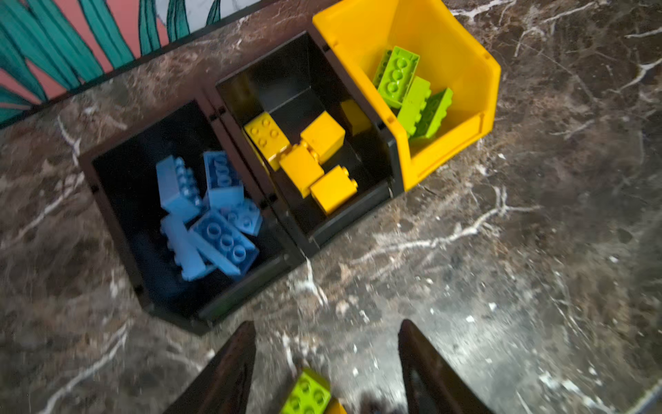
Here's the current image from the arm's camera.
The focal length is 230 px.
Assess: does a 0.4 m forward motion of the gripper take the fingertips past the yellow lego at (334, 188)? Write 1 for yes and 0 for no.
1
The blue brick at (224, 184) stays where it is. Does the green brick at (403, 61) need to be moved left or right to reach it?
left
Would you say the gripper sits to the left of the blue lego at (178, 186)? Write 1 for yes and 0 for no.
0
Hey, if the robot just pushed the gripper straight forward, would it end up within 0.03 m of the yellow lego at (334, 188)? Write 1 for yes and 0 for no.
1
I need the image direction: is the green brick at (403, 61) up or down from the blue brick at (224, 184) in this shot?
up
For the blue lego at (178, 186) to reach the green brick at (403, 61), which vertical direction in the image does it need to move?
up
